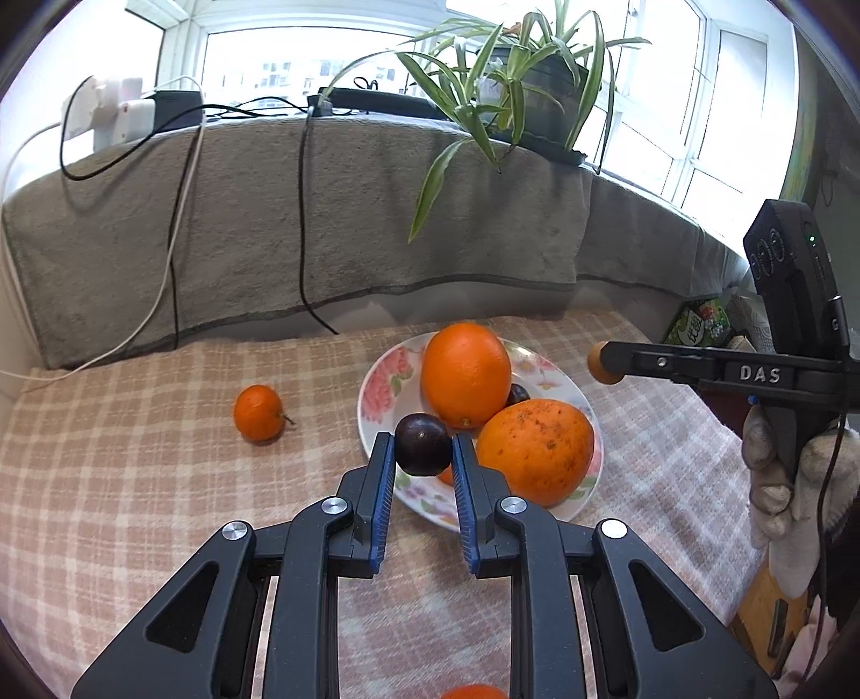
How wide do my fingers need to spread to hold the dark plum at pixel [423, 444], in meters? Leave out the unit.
0.021

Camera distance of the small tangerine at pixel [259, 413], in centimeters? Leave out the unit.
19.1

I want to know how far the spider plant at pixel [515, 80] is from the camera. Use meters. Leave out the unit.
0.144

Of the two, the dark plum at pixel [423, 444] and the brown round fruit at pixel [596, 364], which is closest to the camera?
dark plum

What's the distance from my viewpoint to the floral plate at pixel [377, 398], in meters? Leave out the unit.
0.221

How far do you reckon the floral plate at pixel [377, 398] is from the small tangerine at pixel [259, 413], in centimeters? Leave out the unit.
8.0

